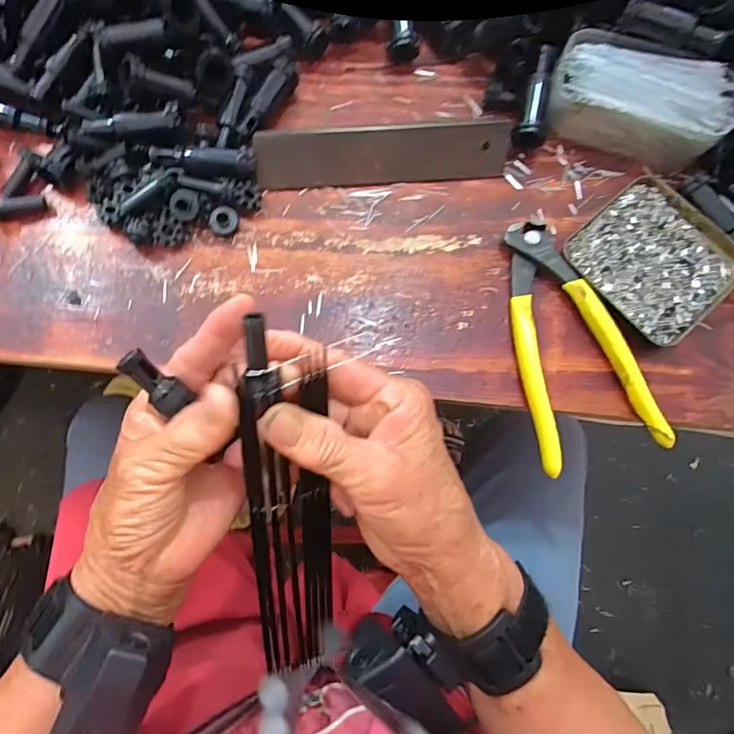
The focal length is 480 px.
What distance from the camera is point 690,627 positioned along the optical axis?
3.107ft

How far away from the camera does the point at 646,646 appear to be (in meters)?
0.932

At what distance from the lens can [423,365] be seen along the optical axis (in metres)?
0.313

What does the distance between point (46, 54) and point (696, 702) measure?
132.3 cm

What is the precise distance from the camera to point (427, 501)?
8.52 inches

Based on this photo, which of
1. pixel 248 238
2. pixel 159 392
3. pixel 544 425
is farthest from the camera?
pixel 248 238

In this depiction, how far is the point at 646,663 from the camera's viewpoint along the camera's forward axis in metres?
0.925

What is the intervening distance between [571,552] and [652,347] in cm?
24.2

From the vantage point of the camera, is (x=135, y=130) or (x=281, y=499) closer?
(x=281, y=499)

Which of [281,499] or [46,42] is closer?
[281,499]

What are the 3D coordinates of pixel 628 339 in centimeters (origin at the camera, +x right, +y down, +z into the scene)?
(16.9, -1.8, 32.0)

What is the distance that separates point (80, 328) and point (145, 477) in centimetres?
15.0

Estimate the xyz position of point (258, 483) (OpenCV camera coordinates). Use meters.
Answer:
(-0.054, 0.058, 0.234)

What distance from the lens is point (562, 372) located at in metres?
0.320

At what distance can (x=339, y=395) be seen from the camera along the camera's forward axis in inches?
9.25

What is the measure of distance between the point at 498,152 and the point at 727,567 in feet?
4.151

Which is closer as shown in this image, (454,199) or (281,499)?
(281,499)

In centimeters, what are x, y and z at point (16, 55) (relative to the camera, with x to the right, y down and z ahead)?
(-23.2, -20.6, 30.5)

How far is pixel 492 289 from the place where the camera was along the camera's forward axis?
1.082 ft

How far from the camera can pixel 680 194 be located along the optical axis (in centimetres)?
34.5

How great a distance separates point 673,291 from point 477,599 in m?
0.245

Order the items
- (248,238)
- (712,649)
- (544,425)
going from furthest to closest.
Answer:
(712,649) > (248,238) > (544,425)
